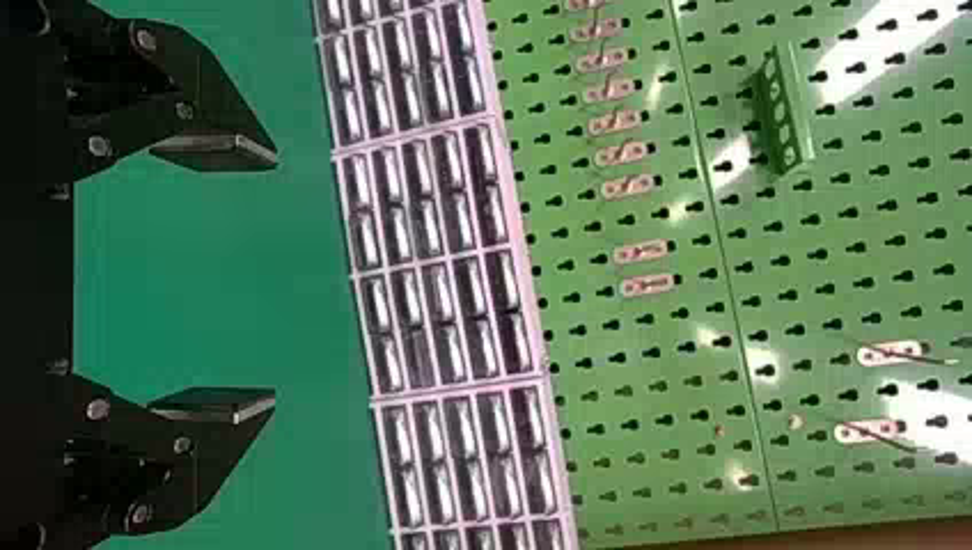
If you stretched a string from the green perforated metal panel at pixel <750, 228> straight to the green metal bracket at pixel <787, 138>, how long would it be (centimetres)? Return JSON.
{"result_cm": 12.8}
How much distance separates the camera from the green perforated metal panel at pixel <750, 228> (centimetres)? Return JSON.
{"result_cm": 70.7}
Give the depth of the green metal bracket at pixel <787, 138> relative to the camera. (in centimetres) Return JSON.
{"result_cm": 65.3}
